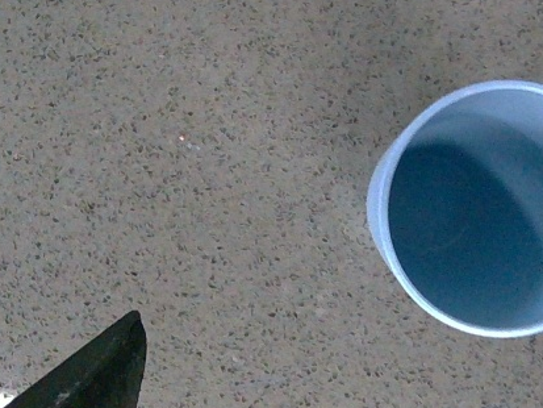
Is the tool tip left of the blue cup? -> yes
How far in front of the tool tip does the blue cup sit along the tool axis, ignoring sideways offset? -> 0.137 m
